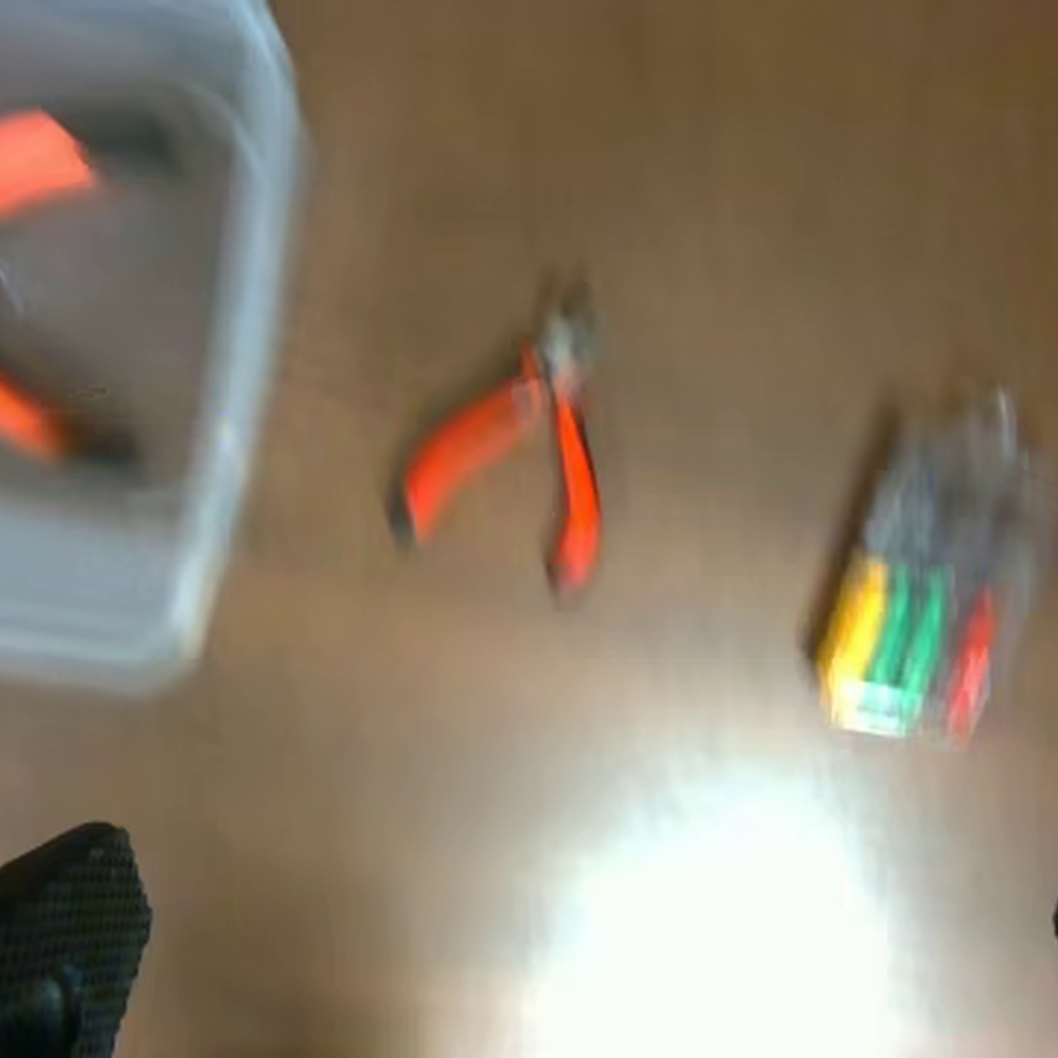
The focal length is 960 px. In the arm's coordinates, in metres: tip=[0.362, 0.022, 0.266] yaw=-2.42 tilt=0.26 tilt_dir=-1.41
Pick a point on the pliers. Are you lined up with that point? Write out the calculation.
Pliers: at (477, 436)
Spot straight below the gripper: (497, 468)
Offset right in the picture: about -0.006 m
Offset up in the picture: about 0.012 m
Picture right, in the arm's axes = (cos(yaw), sin(yaw)) = (cos(-2.42), sin(-2.42)) = (-0.751, -0.661)
Picture up, in the arm's axes = (-sin(yaw), cos(yaw)) = (0.661, -0.751)
Move = offset right * picture right + offset up * picture up = -0.006 * (-0.751, -0.661) + 0.012 * (0.661, -0.751) = (0.012, -0.005) m
New position = tip + move = (0.362, 0.022) + (0.012, -0.005) = (0.374, 0.017) m
Distance to move = sqrt(0.012^2 + (-0.005)^2) = 0.013 m
Lined up (within 0.02 m)? 0.013 < 0.02, so yes
